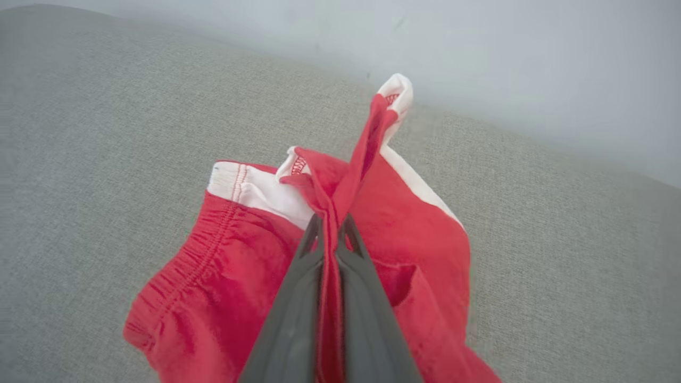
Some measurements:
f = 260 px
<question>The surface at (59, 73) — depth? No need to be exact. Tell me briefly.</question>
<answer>The scene depth at the surface at (59, 73) is 0.26 m.</answer>
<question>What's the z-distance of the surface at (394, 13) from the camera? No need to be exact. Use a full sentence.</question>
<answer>The z-distance from the camera to the surface at (394, 13) is 0.35 m.</answer>
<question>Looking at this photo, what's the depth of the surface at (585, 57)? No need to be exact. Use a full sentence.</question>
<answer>The distance between the lens and the surface at (585, 57) is 0.31 m.</answer>
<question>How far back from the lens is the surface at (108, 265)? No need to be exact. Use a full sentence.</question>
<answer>From the lens, the surface at (108, 265) is about 0.18 m away.</answer>
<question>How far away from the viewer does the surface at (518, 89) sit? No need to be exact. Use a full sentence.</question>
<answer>By my estimate, the surface at (518, 89) is 0.37 m from the camera.</answer>
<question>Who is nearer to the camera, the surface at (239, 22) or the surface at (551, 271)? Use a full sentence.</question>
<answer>Between the surface at (239, 22) and the surface at (551, 271), the lens is nearest to the surface at (551, 271).</answer>
